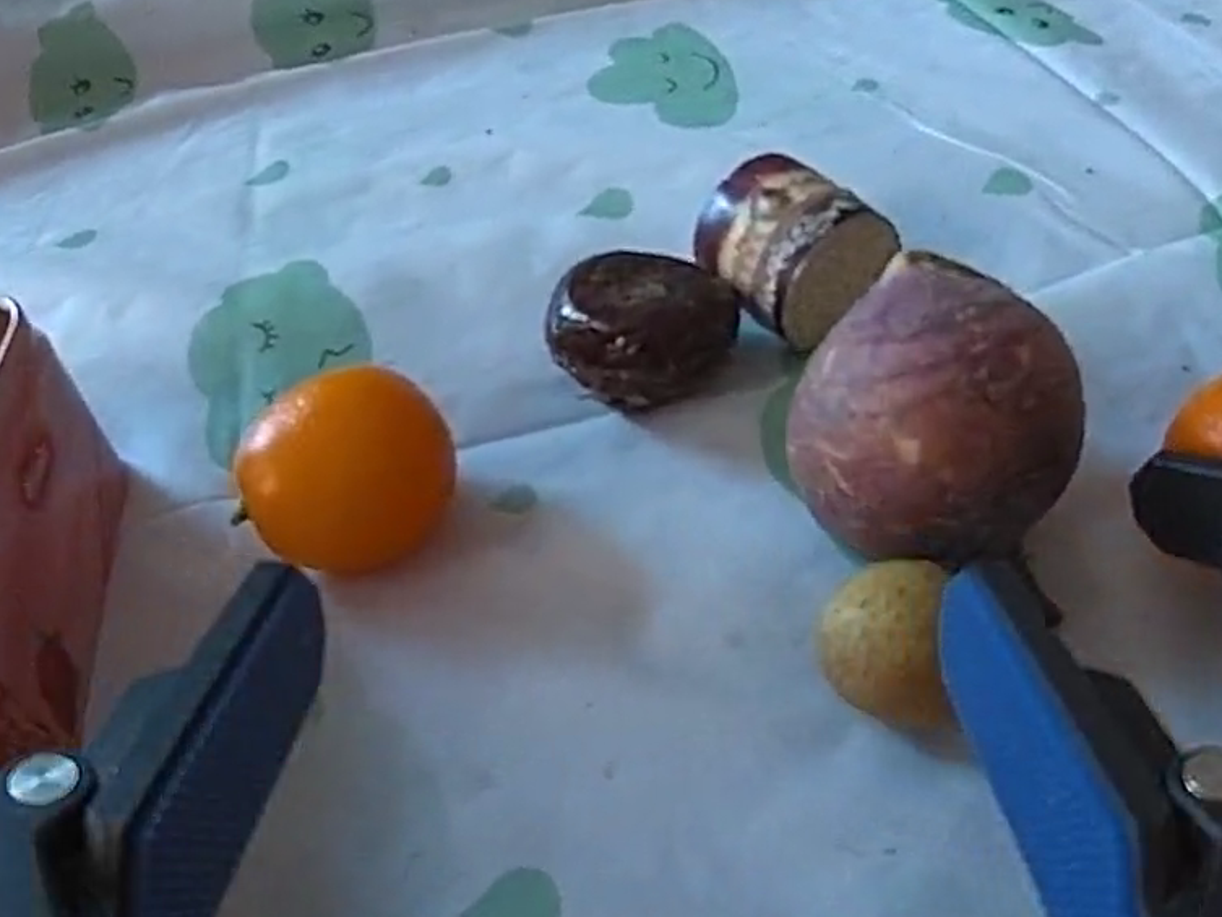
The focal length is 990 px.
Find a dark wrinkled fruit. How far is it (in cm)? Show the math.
Pixel: (641, 330)
Edges: (555, 287), (718, 369)
Size in the image = sqrt((718 - 555)^2 + (369 - 287)^2) = 182 px
Physical size: about 3.5 cm
Depth = focal length * physical size / size in the image = 990 * 3.5 / 182 = 19.0 cm
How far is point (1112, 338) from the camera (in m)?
0.20
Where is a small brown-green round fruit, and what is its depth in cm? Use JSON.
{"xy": [885, 615], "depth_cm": 13.4}
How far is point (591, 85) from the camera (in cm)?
30.1
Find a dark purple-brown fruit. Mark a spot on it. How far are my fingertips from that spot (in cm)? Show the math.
Where the fingertips would meet: pixel (626, 575), depth: about 13.1 cm
Dark purple-brown fruit: pixel (940, 419), depth: about 13.5 cm
Forward = object depth - fingertip depth = 13.5 - 13.1 = 0.4 cm
Right of the fingertips: about 4.4 cm
Down from the fingertips: about -2.0 cm
Total distance = sqrt(forward^2 + right^2 + down^2) = sqrt(0.4^2 + 4.4^2 + (-2.0)^2) = 4.8 cm
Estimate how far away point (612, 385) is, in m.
0.19
